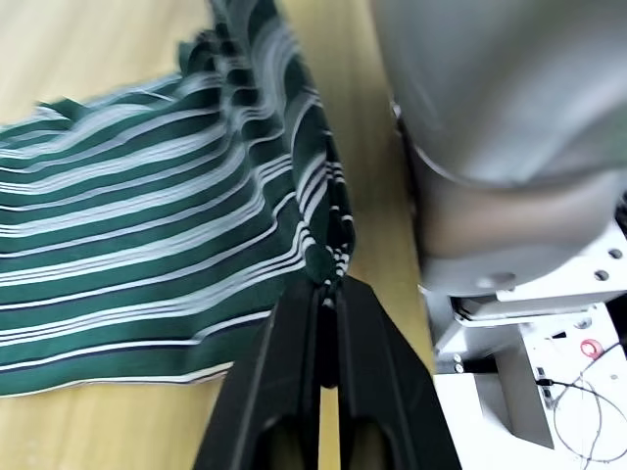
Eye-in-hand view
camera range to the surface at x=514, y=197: 108 mm.
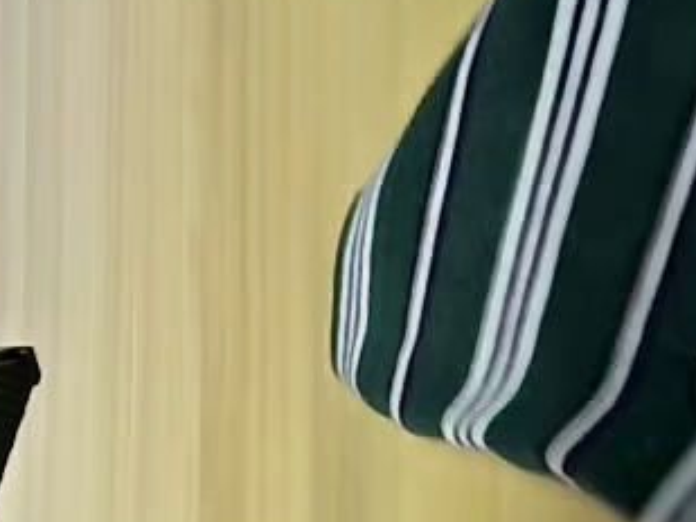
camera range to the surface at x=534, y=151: 126 mm.
